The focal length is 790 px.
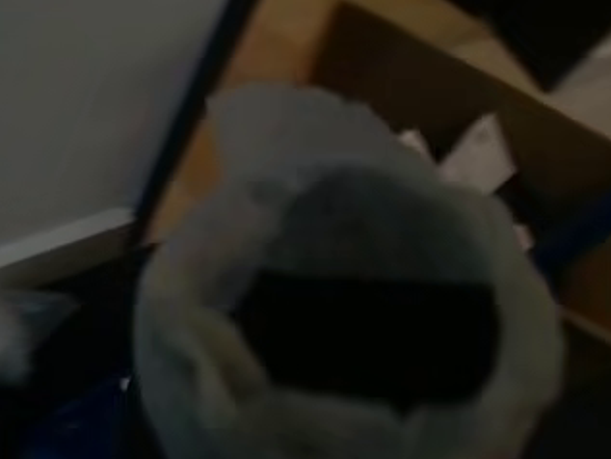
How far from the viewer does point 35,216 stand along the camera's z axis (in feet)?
2.074

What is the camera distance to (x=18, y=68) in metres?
0.458

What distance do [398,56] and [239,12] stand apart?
42.3 cm

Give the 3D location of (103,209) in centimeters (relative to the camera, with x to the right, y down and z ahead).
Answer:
(-18.1, -1.8, 69.3)

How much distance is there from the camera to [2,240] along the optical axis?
637 mm

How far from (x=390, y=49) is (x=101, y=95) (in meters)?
0.445

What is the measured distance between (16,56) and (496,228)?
403 millimetres

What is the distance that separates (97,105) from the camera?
0.542 meters

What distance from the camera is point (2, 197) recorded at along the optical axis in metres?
0.578

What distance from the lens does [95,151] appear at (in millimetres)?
597

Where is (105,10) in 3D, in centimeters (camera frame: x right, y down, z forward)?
(-12.1, -13.2, 45.9)

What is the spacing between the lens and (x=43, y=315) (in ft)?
2.172

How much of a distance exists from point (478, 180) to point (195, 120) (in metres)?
0.430

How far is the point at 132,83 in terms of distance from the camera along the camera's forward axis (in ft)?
1.786

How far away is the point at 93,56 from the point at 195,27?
77 millimetres

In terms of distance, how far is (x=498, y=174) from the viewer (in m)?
0.946

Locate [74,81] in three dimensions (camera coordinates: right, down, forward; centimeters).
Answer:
(-15.3, -9.7, 50.3)
